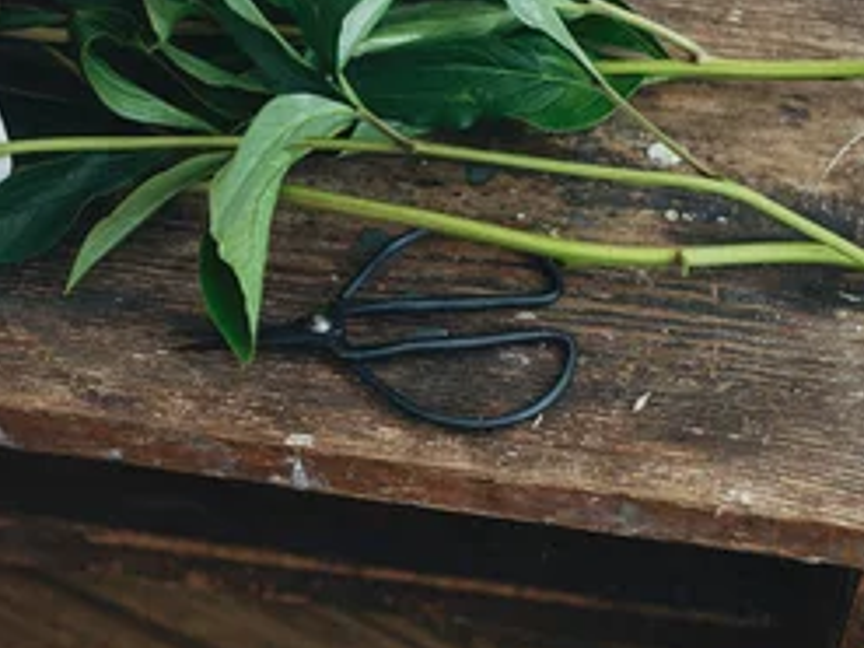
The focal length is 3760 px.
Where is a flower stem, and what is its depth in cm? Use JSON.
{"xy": [823, 250], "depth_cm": 108.0}
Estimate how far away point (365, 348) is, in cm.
107.9
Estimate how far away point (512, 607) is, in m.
1.23
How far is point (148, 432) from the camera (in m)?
1.07
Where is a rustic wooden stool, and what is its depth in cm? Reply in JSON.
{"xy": [288, 457], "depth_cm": 106.6}
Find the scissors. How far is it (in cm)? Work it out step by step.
Pixel: (428, 341)
Opposite edges: (264, 331), (578, 355)
Size in pixels = √((578 - 264)² + (355 - 331)²) = 315 px
Physical size ≈ 9.1 cm
Depth = focal length × physical size / size in pixels = 3760 × 9.1 / 315 = 108.6 cm
